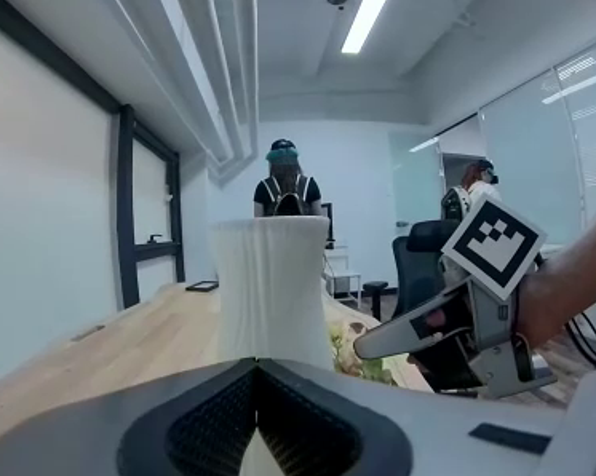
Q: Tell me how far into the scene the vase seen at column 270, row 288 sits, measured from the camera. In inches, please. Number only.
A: 5.1
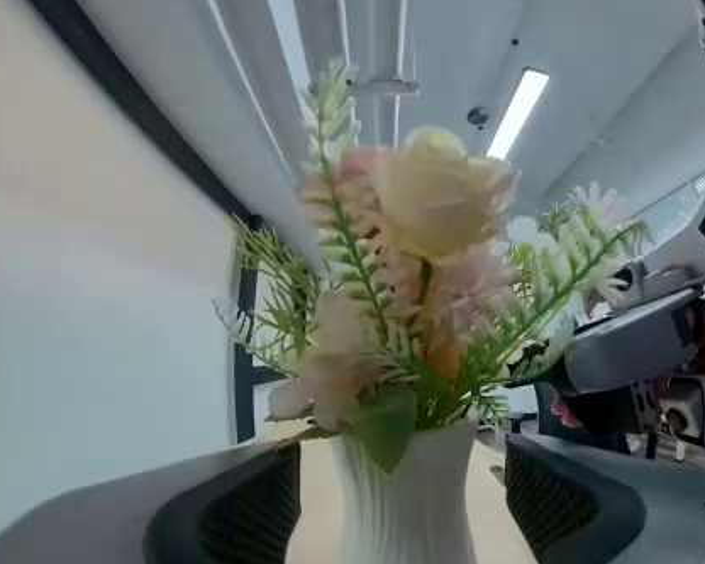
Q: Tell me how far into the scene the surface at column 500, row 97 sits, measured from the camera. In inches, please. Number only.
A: 80.8
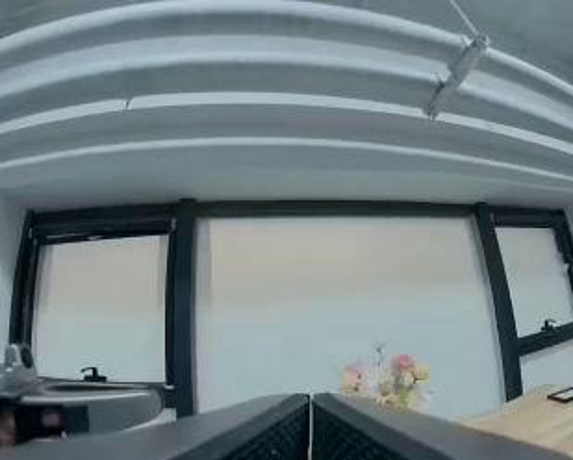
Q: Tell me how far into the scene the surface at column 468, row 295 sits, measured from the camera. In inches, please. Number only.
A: 54.8
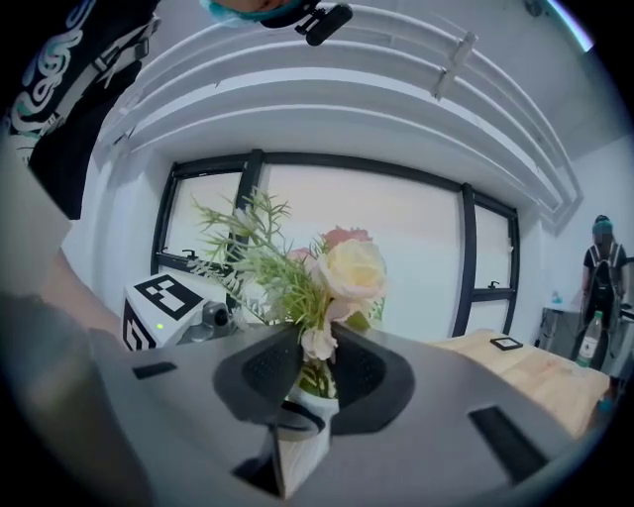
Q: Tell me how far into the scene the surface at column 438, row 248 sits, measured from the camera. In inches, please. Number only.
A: 37.4
